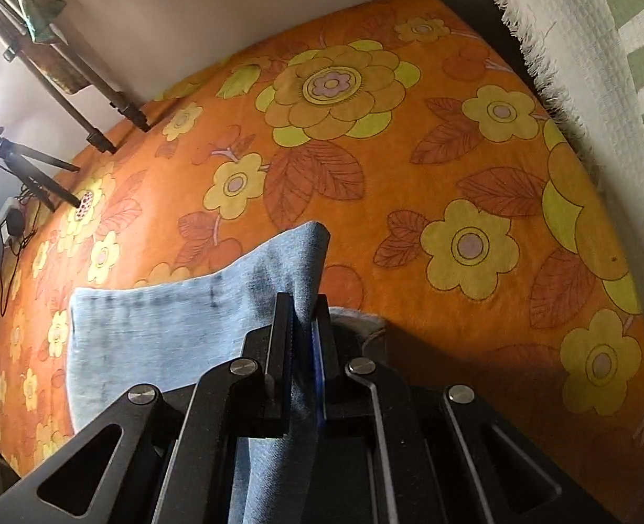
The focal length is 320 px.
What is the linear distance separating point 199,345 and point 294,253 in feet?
0.29

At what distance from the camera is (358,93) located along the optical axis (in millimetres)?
277

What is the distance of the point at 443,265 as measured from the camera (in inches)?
7.83

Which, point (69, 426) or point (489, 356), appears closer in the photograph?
point (489, 356)

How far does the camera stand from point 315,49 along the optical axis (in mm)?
330

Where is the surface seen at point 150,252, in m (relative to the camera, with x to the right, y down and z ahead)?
(-0.172, -0.006, 0.296)

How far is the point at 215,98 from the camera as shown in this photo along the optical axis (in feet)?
1.19

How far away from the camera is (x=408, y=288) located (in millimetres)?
202

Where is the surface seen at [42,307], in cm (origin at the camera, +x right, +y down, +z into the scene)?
(-42.0, 8.7, 35.7)

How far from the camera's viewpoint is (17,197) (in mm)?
550

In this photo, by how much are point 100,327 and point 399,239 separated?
0.23 metres

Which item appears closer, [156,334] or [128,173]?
[156,334]

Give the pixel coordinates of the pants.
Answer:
(168, 336)

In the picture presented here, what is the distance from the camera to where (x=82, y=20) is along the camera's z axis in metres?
0.27

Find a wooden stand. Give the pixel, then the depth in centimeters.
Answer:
(63,99), 31.3 centimeters

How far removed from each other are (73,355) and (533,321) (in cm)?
33.7

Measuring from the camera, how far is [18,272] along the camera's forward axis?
460mm

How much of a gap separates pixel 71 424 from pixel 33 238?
0.45m

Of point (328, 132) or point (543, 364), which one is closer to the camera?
point (543, 364)

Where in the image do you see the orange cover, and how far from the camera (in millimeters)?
(399, 163), 236 millimeters
